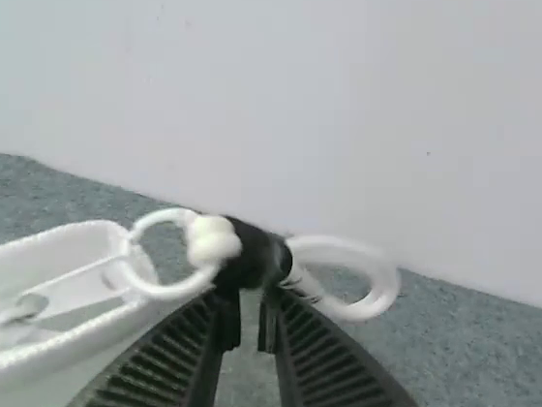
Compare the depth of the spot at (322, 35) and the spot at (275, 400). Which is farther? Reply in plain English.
My answer is the spot at (322, 35).
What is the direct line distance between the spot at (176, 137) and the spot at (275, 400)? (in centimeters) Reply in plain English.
That's roughly 29.2 cm.
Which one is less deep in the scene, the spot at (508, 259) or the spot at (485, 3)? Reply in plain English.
Closer: the spot at (485, 3)
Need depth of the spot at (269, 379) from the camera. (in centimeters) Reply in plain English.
The spot at (269, 379) sits about 32.4 cm away.
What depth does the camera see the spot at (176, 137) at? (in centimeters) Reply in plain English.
Estimated at 48.0 cm.
